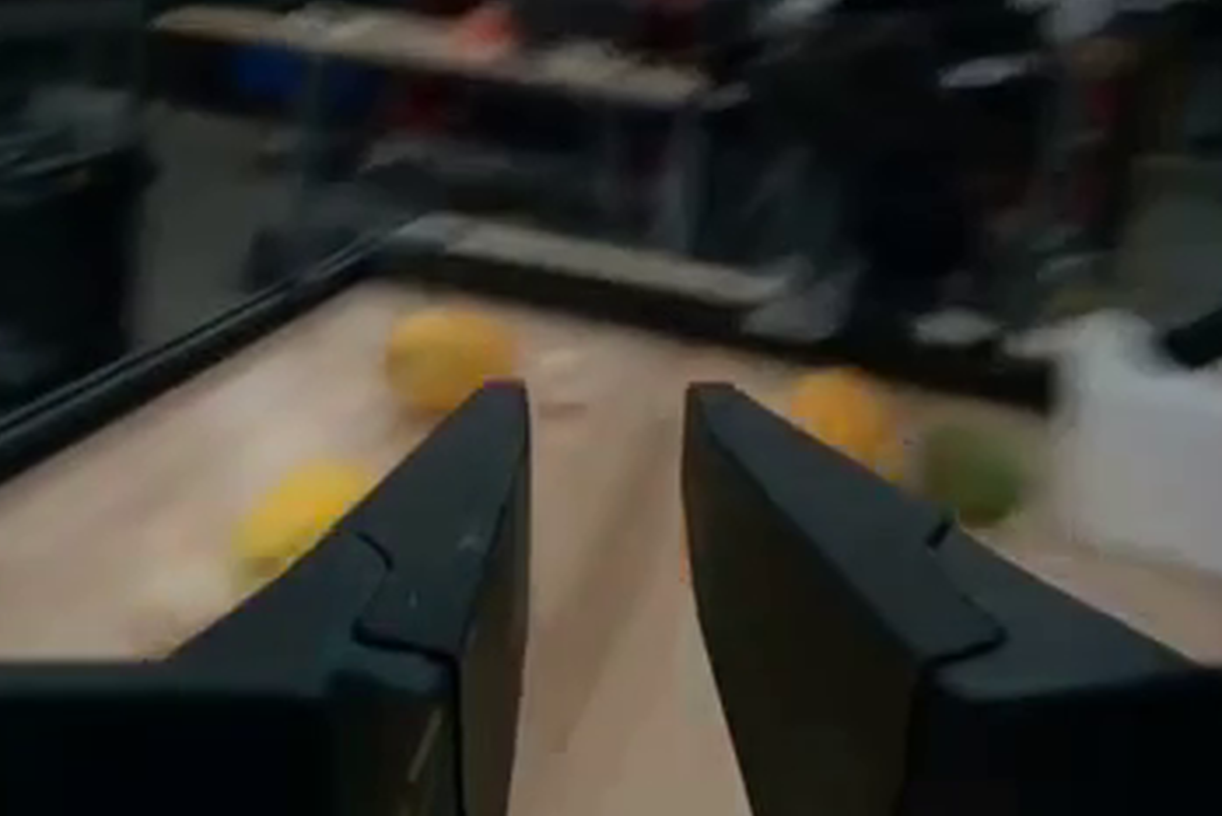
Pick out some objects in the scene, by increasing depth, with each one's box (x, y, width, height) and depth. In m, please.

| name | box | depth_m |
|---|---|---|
| green avocado | [917, 424, 112, 105] | 0.552 |
| yellow lemon | [385, 308, 133, 105] | 0.599 |
| wooden workbench | [154, 7, 557, 105] | 3.296 |
| blue storage bin | [231, 49, 151, 70] | 4.359 |

